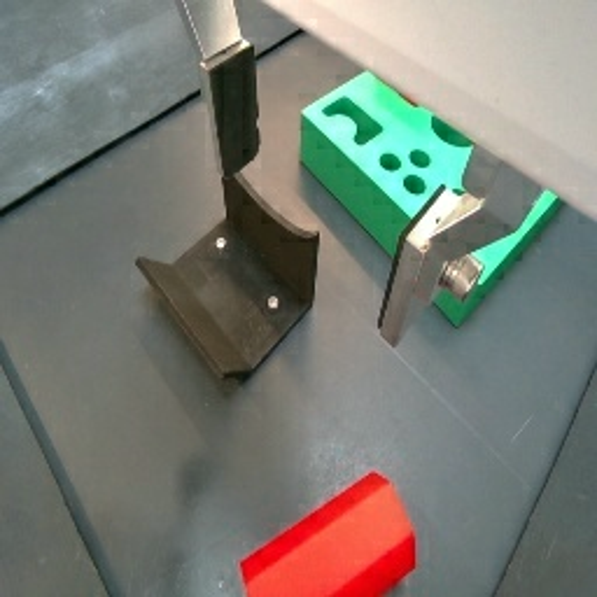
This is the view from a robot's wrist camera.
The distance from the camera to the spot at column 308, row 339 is 32.8 cm.
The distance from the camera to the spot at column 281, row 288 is 34.4 cm.
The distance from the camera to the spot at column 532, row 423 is 29.7 cm.
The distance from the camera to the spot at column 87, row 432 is 28.6 cm.
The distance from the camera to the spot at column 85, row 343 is 32.1 cm.
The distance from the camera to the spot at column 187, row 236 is 37.9 cm.
